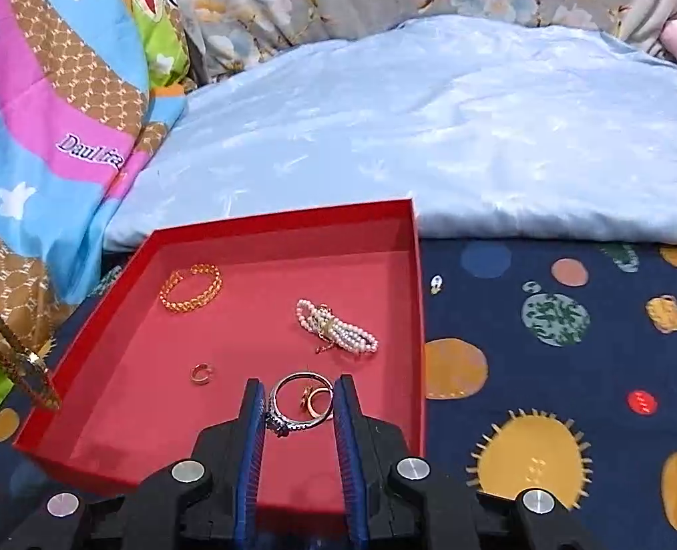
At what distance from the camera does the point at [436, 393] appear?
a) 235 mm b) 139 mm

a

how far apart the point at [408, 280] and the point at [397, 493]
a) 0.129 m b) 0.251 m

b

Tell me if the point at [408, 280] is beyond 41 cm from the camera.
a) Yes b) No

b

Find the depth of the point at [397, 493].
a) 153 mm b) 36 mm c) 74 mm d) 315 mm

c

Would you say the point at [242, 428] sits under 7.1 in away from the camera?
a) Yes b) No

a

